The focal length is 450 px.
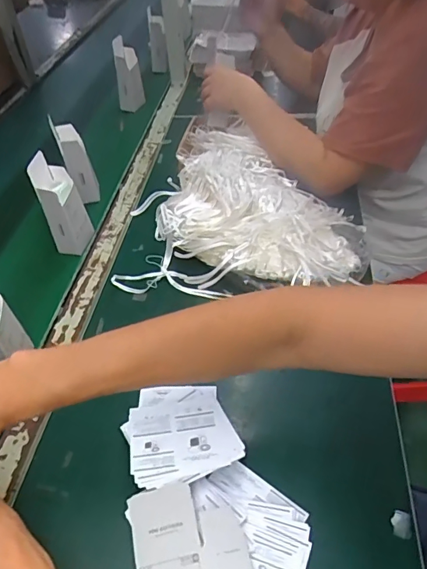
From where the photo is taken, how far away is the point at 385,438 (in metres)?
0.48

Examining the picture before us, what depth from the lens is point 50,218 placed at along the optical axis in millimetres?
676

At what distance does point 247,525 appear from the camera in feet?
1.37

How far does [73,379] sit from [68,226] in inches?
14.72

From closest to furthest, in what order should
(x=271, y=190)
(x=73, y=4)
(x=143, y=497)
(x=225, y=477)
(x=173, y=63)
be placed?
(x=143, y=497) → (x=225, y=477) → (x=271, y=190) → (x=173, y=63) → (x=73, y=4)

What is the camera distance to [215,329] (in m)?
0.38

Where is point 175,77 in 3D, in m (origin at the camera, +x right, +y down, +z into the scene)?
(-0.099, -0.541, 1.165)

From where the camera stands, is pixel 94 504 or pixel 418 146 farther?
pixel 418 146

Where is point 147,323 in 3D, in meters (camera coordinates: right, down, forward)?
(-0.059, 0.035, 0.399)

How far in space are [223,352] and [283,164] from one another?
1.632 ft

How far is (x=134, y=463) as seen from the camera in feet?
1.42

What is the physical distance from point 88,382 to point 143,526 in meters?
0.14

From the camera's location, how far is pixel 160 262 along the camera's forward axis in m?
0.68

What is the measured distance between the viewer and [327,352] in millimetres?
372

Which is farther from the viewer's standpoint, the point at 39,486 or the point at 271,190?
the point at 271,190

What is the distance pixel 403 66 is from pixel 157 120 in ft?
1.75

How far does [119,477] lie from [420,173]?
671 mm

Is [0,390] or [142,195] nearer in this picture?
[0,390]

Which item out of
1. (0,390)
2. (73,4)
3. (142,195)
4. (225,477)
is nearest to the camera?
(0,390)

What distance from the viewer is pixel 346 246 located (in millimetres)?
683

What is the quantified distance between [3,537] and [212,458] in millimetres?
189

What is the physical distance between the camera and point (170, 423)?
46.5 centimetres

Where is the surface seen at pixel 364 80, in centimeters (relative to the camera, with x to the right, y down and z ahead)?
(24.2, -32.6, 71.7)
